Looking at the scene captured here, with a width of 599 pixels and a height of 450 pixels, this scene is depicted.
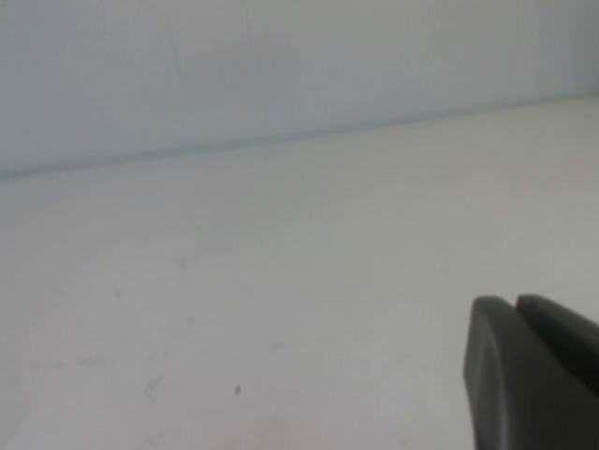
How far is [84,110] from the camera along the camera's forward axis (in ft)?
2.62

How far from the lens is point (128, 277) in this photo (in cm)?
57.1

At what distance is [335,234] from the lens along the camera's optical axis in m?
0.59

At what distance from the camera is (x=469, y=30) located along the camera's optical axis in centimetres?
81.1

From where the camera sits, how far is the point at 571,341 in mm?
93

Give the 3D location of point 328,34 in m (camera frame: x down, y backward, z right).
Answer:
(-0.281, -0.790, 0.043)

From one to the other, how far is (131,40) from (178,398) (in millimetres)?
534

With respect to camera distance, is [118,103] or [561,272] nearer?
[561,272]

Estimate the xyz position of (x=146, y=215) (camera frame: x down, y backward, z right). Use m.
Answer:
(-0.027, -0.701, -0.186)

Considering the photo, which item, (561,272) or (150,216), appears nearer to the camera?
(561,272)

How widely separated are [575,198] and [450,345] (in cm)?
26.9

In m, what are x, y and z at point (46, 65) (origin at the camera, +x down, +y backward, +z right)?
(-0.228, -0.759, -0.333)

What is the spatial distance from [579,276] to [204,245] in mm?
360

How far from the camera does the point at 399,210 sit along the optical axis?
61.7cm

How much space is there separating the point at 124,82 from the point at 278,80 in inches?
8.39

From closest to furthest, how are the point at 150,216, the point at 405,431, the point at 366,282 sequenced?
the point at 405,431
the point at 366,282
the point at 150,216

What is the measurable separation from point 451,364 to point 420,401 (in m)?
0.04

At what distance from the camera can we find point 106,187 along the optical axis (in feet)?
2.63

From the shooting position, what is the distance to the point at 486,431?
0.11 metres

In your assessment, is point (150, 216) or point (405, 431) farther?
point (150, 216)

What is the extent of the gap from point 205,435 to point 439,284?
0.754 feet

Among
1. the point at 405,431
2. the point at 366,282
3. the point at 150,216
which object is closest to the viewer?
the point at 405,431

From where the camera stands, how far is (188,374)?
0.42 m
